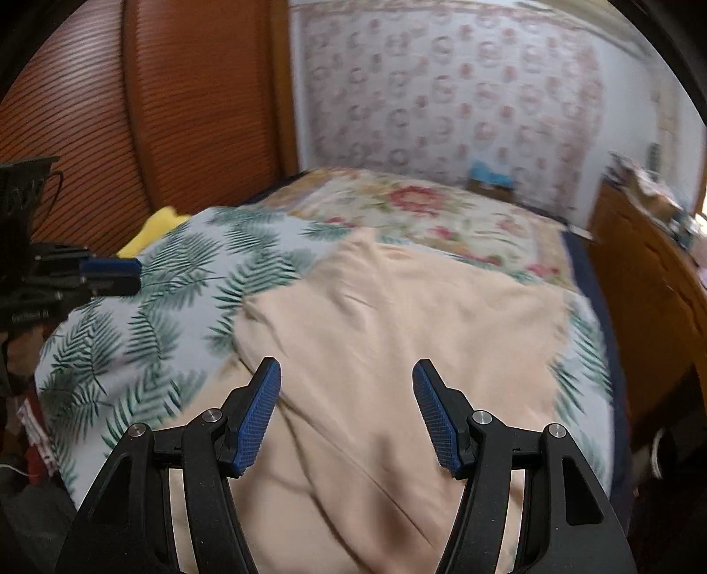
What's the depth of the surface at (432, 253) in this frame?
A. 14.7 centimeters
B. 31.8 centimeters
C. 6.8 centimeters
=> B.
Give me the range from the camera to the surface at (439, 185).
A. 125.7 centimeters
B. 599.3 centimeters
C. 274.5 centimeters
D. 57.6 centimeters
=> A.
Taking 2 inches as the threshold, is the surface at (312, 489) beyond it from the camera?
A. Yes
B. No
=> A.
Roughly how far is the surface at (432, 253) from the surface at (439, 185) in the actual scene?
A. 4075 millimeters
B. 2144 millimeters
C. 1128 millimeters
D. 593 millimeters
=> C.
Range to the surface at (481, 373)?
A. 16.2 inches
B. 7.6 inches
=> B.
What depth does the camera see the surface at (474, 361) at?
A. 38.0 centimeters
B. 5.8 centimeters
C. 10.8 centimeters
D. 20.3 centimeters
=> D.
